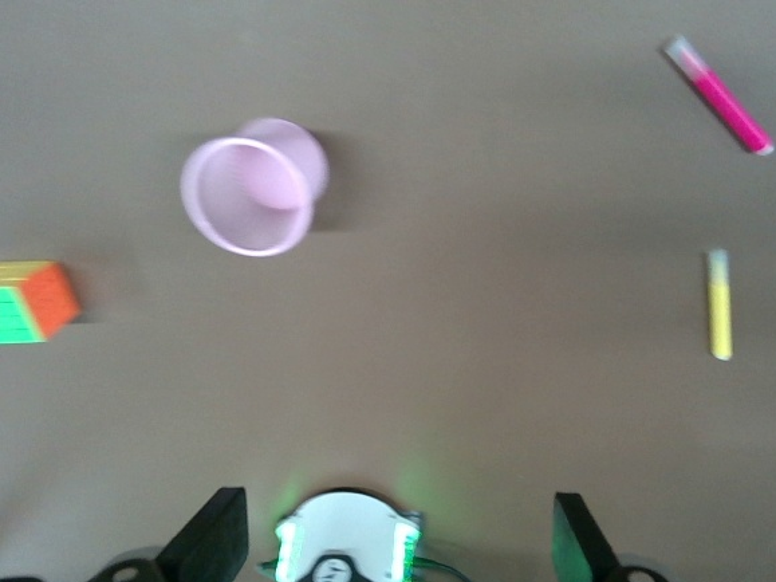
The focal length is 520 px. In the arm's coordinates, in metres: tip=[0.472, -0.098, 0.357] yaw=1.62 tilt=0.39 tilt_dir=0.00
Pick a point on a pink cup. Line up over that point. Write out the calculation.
Pink cup: at (251, 184)
Where the gripper would land: (427, 215)
Error right in the image ≈ -0.158 m
Error up in the image ≈ 0.034 m
Image right, in the arm's axes = (cos(yaw), sin(yaw)) = (cos(1.62), sin(1.62)) = (-0.049, 0.999)
Image up, in the arm's axes = (-sin(yaw), cos(yaw)) = (-0.999, -0.049)
Move = error right × image right + error up × image up = -0.158 × (-0.049, 0.999) + 0.034 × (-0.999, -0.049) = (-0.026, -0.160) m
Goal = tip + move = (0.472, -0.098) + (-0.026, -0.160) = (0.446, -0.258) m
Length of the move = √((-0.026)² + (-0.160)²) = 0.162 m
Lined up before moving (within 0.02 m)? 0.162 ≥ 0.02, so no
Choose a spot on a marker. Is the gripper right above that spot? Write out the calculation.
Marker: at (692, 66)
Where the gripper would land: (427, 215)
Error right in the image ≈ 0.219 m
Error up in the image ≈ 0.124 m
Image right, in the arm's axes = (cos(yaw), sin(yaw)) = (cos(1.62), sin(1.62)) = (-0.049, 0.999)
Image up, in the arm's axes = (-sin(yaw), cos(yaw)) = (-0.999, -0.049)
Move = error right × image right + error up × image up = 0.219 × (-0.049, 0.999) + 0.124 × (-0.999, -0.049) = (-0.135, 0.213) m
Goal = tip + move = (0.472, -0.098) + (-0.135, 0.213) = (0.337, 0.115) m
Length of the move = √((-0.135)² + 0.213²) = 0.252 m
Lined up (within 0.02 m)? 0.252 ≥ 0.02, so no
